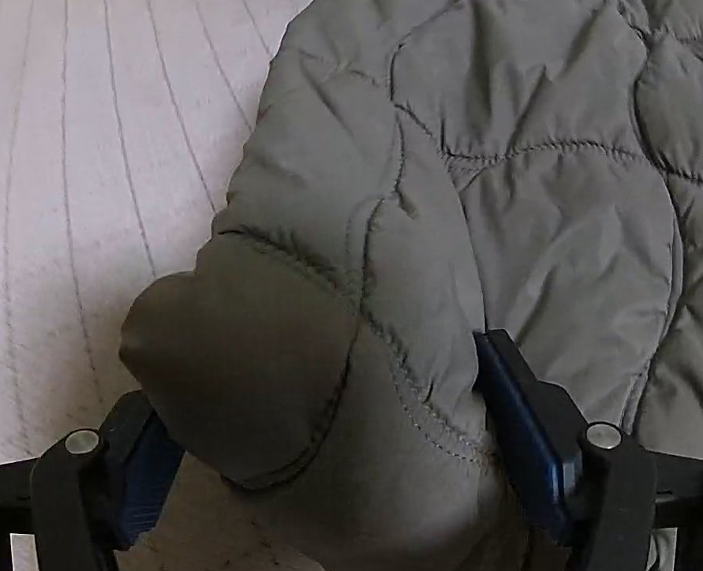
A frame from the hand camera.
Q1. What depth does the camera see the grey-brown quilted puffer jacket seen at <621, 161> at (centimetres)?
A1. roughly 12.6 centimetres

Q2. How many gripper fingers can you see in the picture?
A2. Two gripper fingers

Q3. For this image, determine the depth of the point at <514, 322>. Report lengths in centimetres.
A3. roughly 11.5 centimetres

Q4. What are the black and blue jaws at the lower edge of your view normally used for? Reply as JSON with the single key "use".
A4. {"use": "gripping and holding objects"}

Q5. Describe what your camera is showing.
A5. A grey-brown quilted, padded fabric item lies on a pale surface with thin dark lines, with the black and blue fingers of a gripper on either side of part of it.

